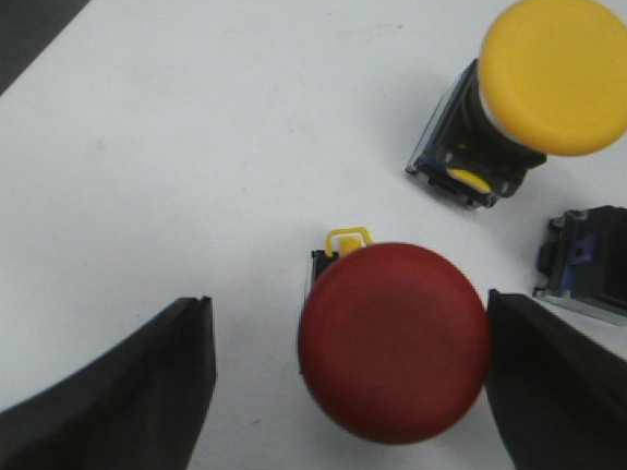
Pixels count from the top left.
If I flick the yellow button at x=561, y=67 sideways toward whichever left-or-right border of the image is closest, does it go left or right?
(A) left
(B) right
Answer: (B)
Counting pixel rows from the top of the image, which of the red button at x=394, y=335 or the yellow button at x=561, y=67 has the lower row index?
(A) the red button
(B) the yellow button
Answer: (B)
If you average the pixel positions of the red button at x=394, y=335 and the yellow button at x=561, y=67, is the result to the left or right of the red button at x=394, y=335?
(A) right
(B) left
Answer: (A)
